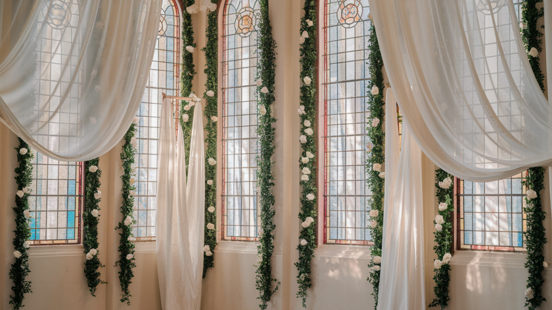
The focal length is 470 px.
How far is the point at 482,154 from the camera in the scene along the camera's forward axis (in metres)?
3.23

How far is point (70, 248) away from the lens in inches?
246

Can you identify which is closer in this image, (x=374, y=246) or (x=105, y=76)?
(x=105, y=76)

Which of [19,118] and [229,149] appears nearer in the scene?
[19,118]

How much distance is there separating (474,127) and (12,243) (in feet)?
17.9

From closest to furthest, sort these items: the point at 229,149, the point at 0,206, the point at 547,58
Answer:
the point at 547,58 < the point at 0,206 < the point at 229,149

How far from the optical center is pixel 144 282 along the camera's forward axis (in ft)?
21.7

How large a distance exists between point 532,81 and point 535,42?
7.35 ft

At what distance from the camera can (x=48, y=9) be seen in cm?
340

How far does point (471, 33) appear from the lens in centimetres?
321

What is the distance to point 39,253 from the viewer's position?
6.03 m

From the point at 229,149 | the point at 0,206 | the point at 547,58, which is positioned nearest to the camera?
the point at 547,58

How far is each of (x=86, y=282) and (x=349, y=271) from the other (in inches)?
137

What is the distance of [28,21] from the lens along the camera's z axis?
333 cm

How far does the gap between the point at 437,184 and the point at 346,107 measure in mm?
1613

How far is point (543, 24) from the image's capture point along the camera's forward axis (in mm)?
4988

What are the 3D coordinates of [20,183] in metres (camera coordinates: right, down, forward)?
(-3.20, 0.36, 5.85)

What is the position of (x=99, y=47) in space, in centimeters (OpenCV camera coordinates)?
(-135, -82, 358)

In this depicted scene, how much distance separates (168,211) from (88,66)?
3.19 m

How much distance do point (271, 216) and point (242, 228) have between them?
655 millimetres

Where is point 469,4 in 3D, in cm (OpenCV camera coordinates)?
(135, -105, 325)

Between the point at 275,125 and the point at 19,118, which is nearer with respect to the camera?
the point at 19,118

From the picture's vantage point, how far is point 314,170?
20.8ft
